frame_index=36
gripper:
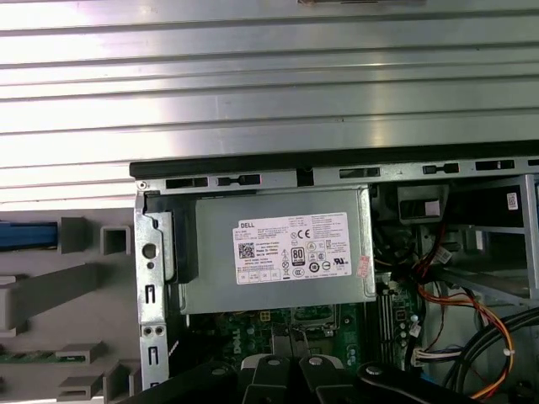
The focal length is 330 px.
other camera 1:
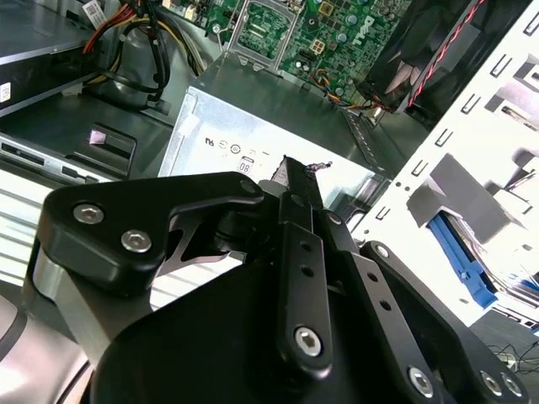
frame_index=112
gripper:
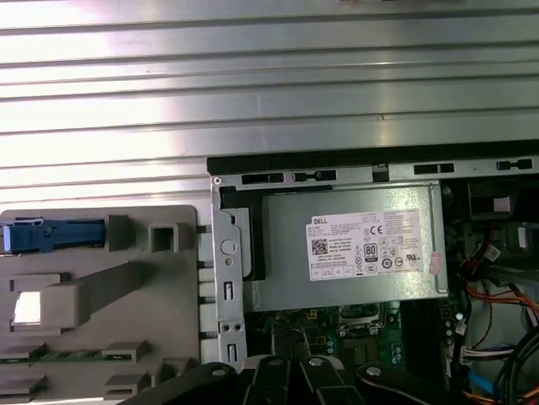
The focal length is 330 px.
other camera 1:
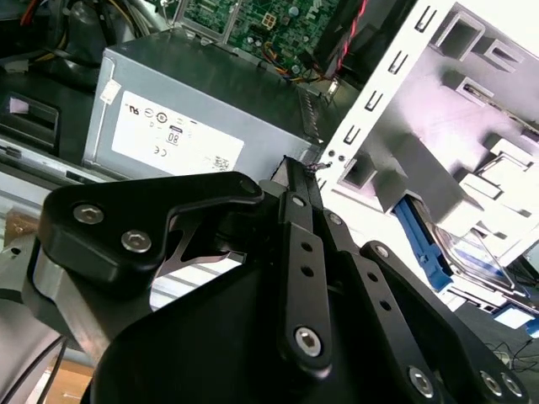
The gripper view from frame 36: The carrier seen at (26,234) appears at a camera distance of 29.1 cm.
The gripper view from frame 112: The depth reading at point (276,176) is 21.2 cm.
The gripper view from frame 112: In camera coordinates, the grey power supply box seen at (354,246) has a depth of 22.1 cm.
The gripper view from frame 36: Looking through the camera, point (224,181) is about 21.3 cm away.
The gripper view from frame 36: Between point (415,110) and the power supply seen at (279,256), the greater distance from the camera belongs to point (415,110).
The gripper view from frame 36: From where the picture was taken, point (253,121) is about 38.3 cm away.
